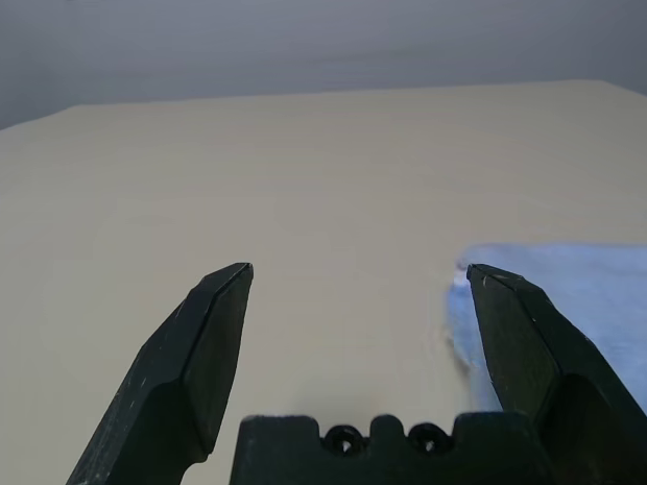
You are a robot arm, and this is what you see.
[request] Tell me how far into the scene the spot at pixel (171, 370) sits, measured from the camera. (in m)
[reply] 0.076 m
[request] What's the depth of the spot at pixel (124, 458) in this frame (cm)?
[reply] 6.3 cm
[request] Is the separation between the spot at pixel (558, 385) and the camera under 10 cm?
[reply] Yes
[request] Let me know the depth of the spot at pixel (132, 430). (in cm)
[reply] 6.5 cm
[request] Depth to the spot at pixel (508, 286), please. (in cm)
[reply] 10.1 cm
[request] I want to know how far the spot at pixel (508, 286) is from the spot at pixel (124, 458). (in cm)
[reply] 8.9 cm
